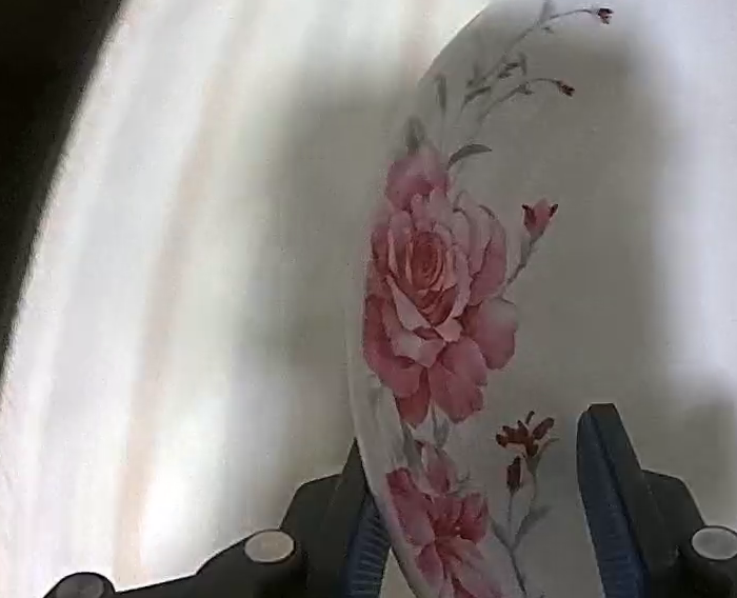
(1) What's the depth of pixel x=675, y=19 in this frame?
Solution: Approx. 13.9 cm.
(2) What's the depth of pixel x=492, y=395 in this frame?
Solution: Approx. 12.4 cm.
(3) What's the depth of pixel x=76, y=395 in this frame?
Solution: Approx. 24.2 cm.
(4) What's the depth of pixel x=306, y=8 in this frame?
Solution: Approx. 28.9 cm.
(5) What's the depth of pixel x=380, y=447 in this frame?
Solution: Approx. 9.6 cm.
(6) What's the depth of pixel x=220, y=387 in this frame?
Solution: Approx. 24.5 cm.
